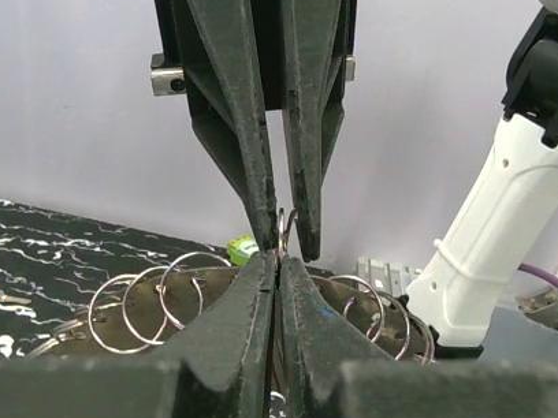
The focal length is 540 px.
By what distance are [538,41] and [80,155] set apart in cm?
61.3

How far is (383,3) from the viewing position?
24.60 inches

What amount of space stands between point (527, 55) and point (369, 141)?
33.8 centimetres

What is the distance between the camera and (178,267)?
28.18 inches

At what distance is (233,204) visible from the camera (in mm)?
771

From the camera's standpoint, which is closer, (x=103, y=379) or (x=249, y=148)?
(x=103, y=379)

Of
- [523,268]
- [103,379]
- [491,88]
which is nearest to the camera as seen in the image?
[103,379]

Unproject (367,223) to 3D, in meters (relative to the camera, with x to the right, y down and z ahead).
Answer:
(0.128, 0.021, 0.780)

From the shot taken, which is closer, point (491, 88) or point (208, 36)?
point (208, 36)

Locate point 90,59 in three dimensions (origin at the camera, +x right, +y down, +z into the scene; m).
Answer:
(-0.246, -0.196, 0.699)

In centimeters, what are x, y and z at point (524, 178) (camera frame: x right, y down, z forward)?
(18.2, -2.3, 39.3)

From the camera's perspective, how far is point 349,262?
2.685 ft

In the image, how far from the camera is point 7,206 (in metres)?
0.766

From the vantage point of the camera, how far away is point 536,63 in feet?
1.237

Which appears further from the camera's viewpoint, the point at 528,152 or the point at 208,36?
the point at 528,152

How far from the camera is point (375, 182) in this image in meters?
0.745

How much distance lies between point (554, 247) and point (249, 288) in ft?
2.488

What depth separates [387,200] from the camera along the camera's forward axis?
29.83 inches

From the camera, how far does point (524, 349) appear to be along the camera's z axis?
698 millimetres

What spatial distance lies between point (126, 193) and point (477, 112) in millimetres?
500

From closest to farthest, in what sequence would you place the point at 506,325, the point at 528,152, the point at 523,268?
the point at 528,152, the point at 523,268, the point at 506,325

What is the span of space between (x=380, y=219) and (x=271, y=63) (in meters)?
0.605

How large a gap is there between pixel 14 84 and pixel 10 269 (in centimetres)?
26.0
